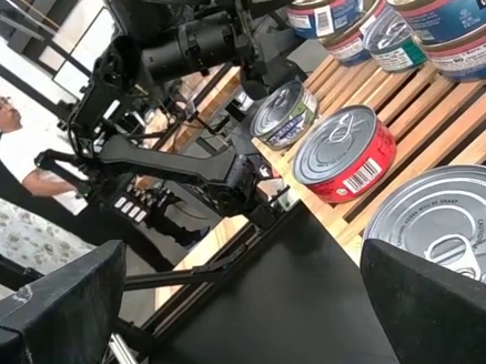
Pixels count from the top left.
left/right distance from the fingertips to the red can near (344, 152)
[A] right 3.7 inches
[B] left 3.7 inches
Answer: A
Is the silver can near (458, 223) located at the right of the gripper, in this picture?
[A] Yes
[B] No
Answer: A
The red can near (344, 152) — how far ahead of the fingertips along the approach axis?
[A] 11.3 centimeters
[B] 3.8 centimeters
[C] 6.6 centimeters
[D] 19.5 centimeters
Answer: D
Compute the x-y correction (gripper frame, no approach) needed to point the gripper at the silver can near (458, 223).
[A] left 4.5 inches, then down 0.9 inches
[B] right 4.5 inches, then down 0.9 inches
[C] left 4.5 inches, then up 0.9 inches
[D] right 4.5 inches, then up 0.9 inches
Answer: B
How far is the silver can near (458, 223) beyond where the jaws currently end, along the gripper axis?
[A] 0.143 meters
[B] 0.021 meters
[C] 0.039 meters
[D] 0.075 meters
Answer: D
